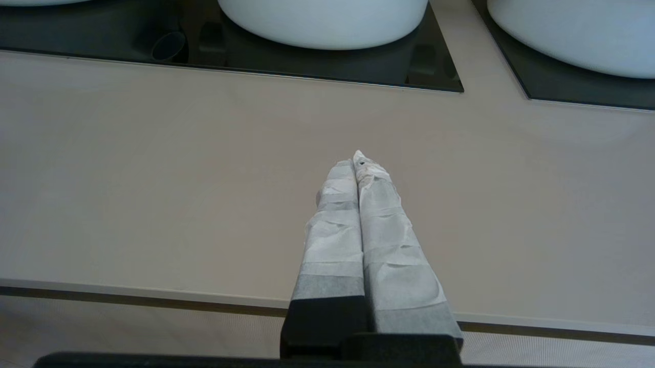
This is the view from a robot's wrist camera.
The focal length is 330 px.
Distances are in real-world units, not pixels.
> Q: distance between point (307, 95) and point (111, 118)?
The distance is about 7.9 inches.
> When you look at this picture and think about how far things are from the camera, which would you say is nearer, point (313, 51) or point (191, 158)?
Looks like point (191, 158).
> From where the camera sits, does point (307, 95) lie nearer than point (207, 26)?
Yes.
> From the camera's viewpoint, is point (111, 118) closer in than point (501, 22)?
Yes.
